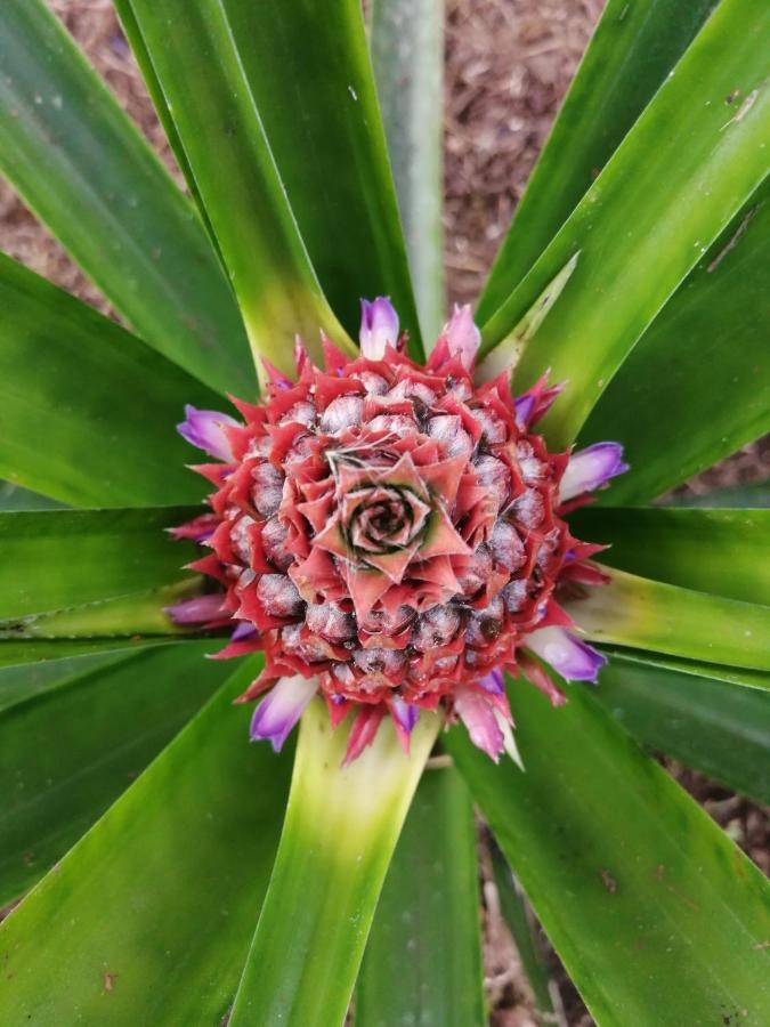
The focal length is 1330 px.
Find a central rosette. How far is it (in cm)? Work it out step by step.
Location: (389, 525)
Endpoints: (385, 431), (394, 644)
Span in the image = sqrt((394 - 385)**2 + (644 - 431)**2) = 213 px
Real span ~ 3.5 cm
Depth = focal length * real span / span in the image = 1330 * 3.5 / 213 = 21.9 cm
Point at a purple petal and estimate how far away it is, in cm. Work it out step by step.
Location: (566, 654)
Endpoints: (527, 635), (598, 671)
Span in the image = sqrt((598 - 527)**2 + (671 - 635)**2) = 80 px
Real span ~ 1.6 cm
Depth = focal length * real span / span in the image = 1330 * 1.6 / 80 = 26.6 cm
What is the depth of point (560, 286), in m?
0.252
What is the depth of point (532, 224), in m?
0.294
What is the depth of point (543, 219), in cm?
29.3
